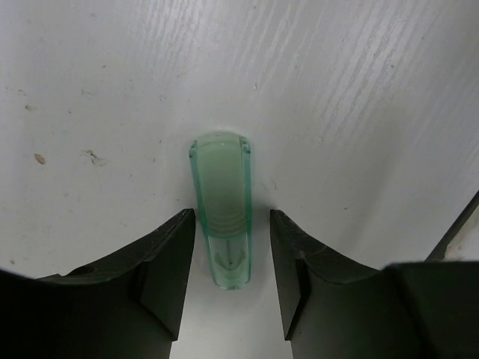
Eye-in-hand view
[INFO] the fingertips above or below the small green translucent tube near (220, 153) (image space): below
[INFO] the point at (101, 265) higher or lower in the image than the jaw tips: lower
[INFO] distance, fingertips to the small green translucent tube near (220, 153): 33 millimetres
